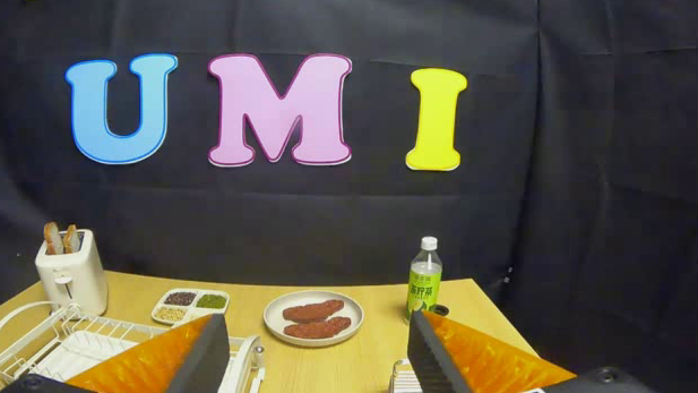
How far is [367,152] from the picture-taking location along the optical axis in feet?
3.089

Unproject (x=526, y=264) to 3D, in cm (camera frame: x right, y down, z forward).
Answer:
(56.5, 25.5, 106.8)

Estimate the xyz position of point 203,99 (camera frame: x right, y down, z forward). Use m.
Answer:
(-0.355, -0.270, 0.826)

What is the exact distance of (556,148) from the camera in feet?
3.163

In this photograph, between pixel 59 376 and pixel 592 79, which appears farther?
pixel 592 79

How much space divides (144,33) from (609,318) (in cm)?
149.2

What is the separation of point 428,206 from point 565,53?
672mm

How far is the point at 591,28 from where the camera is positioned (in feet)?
2.551

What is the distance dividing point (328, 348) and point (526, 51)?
1.067 metres

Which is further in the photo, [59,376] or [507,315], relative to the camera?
[507,315]

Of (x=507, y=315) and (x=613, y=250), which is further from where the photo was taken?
(x=507, y=315)

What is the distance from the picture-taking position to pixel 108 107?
0.777m

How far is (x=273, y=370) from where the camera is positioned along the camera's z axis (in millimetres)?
560

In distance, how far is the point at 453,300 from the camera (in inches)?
31.53

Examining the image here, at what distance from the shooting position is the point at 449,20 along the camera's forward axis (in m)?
0.903

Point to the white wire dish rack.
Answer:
[67,342]

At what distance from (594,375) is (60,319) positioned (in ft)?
2.775

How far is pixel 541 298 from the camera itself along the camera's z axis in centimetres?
99.6
